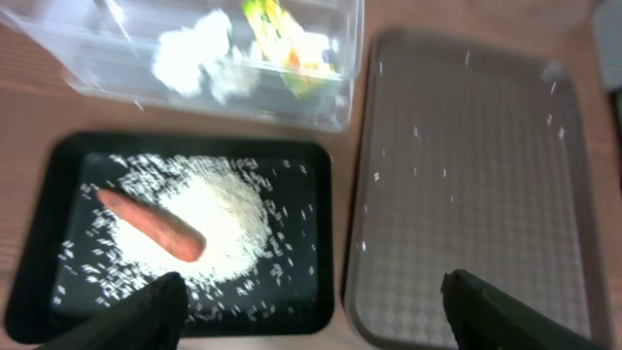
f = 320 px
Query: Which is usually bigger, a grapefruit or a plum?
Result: A grapefruit.
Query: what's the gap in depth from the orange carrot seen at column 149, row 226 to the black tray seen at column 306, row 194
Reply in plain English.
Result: From the viewpoint, the black tray seen at column 306, row 194 is farther than the orange carrot seen at column 149, row 226 by approximately 2.1 in.
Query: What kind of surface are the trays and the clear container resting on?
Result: They are resting on a brown surface that looks like a wooden table.
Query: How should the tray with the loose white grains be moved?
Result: Keep it level and move it slowly so that the grains don't slide or spill.
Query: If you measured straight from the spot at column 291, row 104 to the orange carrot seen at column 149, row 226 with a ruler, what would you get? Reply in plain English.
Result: Straight-line distance, the spot at column 291, row 104 to the orange carrot seen at column 149, row 226: 8.0 in.
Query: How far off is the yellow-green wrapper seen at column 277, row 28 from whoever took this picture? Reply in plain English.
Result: The image puts the yellow-green wrapper seen at column 277, row 28 at a depth of 14.4 in.
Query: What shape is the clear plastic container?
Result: It looks like a rectangular box with rounded corners.
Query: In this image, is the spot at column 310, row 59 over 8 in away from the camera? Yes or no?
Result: yes
